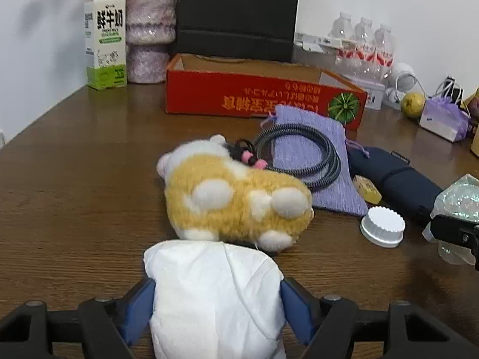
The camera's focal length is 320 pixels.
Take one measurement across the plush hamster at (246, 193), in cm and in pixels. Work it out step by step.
True size: about 10.2 cm
Edge pixels: (163, 181), (312, 204)
Size in the image = sqrt((312 - 163)^2 + (204 - 181)^2) = 151 px
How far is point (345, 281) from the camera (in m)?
0.208
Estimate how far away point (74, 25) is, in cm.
66.9
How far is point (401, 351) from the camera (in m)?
0.062
